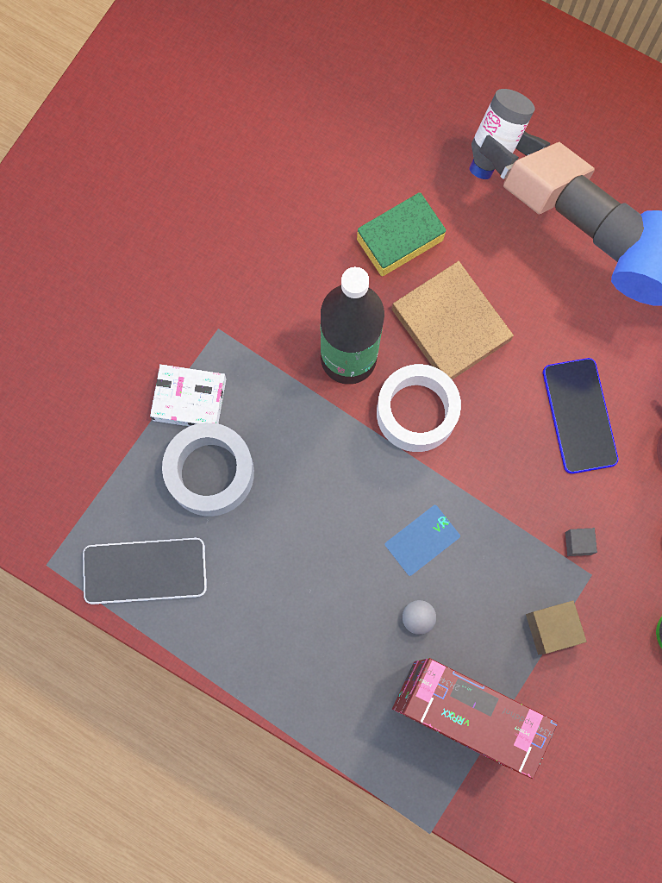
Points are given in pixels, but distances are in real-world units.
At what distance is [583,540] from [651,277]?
1.158ft

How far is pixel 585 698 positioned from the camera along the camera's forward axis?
1445mm

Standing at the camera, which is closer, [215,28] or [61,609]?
[215,28]

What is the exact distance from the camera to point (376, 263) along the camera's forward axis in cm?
154.3

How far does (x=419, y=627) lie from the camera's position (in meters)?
1.424

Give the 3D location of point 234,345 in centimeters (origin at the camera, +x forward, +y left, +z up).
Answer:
(153.6, 13.1, 13.0)

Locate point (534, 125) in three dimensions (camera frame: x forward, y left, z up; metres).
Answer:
(1.607, -0.287, 0.445)

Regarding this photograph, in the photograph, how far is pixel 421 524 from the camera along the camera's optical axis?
1488mm

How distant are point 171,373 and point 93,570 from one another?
0.274 meters

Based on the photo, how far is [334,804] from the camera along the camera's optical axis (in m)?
2.138

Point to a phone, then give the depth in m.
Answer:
(144, 571), 1.465 m

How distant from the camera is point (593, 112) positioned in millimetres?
1611

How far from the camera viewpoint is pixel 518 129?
1378 millimetres

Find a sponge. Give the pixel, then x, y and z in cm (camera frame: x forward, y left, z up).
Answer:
[401, 234], at (153.3, -9.4, 27.9)

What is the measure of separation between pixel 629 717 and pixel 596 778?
87mm

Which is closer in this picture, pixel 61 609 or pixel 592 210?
pixel 592 210

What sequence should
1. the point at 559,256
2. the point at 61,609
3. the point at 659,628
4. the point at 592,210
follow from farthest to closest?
the point at 61,609 > the point at 559,256 > the point at 659,628 > the point at 592,210

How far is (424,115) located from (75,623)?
3.888 feet

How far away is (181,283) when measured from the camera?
1.554 meters
